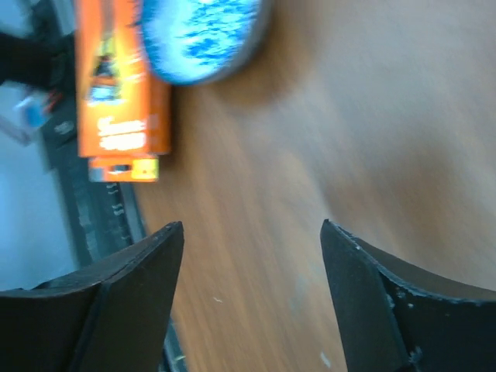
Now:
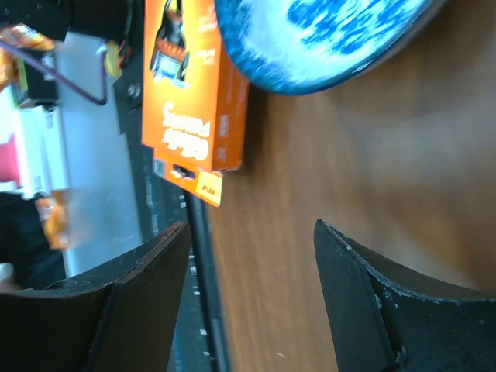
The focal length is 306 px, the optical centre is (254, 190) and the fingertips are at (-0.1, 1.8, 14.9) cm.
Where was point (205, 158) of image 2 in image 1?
[143, 145]
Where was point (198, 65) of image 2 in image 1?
[129, 85]
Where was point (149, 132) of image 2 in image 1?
[88, 145]
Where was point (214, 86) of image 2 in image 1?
[145, 95]
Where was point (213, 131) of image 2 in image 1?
[148, 124]
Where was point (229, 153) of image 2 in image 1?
[160, 141]
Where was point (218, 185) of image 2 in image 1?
[154, 165]
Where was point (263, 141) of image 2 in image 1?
[178, 138]
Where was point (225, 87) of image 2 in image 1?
[152, 96]
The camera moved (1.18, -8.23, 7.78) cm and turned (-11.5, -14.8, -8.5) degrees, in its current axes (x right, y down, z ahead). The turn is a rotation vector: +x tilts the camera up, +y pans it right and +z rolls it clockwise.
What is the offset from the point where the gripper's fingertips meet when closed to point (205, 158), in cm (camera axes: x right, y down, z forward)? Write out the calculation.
In image 1: (143, 145)
Lens distortion: small
Without the rotation = (143, 145) rotated by (11.5, 14.8, 8.5) degrees = (235, 73)
Parallax in y = 73 − 158 = -85 px
Pixels from centre = 73 − 190 = -117 px
Depth = (focal length × move down − pixels from centre × move ahead) ÷ parallax = (306 × (-8.23) − (-117) × 7.78) ÷ (-85) = (-2518.38 − (-910.26)) ÷ (-85) = -1608.12 ÷ (-85) = 18.9 cm
Right of the camera = (x − centre x) × depth ÷ focal length = (205 − 254) × 18.9 ÷ 306 = -3.0 cm
Down from the camera = (y − centre y) × depth ÷ focal length = (158 − 190) × 18.9 ÷ 306 = -2.0 cm
From the fingertips = (right, down, depth) − fingertips = (-3.0, -2.0, 18.9) − (-0.1, 1.8, 14.9) = (-2.9, -3.8, 4.0) cm
Between the fingers? no
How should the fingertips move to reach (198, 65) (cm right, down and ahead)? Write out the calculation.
In image 1: (129, 85)
Lens distortion: small
Without the rotation = (129, 85) rotated by (11.5, 14.8, 8.5) degrees = (228, 7)
Parallax in y = 7 − 65 = -58 px
Pixels from centre = 7 − 190 = -183 px
Depth = (focal length × move down − pixels from centre × move ahead) ÷ parallax = (306 × (-8.23) − (-183) × 7.78) ÷ (-58) = (-2518.38 − (-1423.74)) ÷ (-58) = -1094.64 ÷ (-58) = 18.9 cm
Right of the camera = (x − centre x) × depth ÷ focal length = (198 − 254) × 18.9 ÷ 306 = -3.5 cm
Down from the camera = (y − centre y) × depth ÷ focal length = (65 − 190) × 18.9 ÷ 306 = -7.7 cm
From the fingertips = (right, down, depth) − fingertips = (-3.5, -7.7, 18.9) − (-0.1, 1.8, 14.9) = (-3.4, -9.5, 4.0) cm
Between the fingers? no
